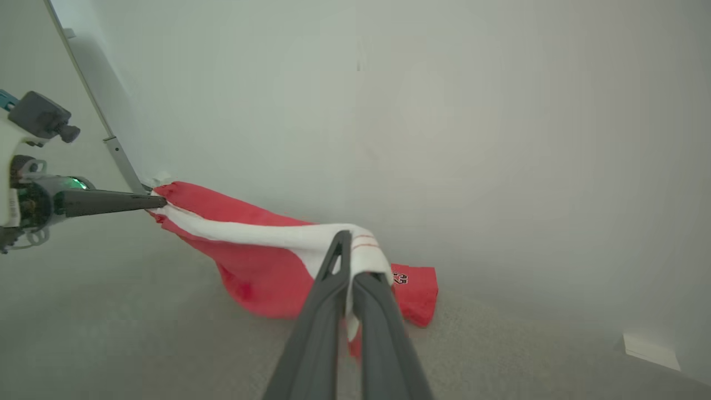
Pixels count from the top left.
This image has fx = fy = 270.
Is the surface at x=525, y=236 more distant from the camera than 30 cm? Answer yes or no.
Yes
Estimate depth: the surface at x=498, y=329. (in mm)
~307 mm
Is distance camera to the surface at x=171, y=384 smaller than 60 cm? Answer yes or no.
Yes
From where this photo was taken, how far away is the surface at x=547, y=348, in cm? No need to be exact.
~28 cm
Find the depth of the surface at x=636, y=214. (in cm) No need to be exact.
~38 cm
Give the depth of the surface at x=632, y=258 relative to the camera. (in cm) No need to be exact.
~41 cm
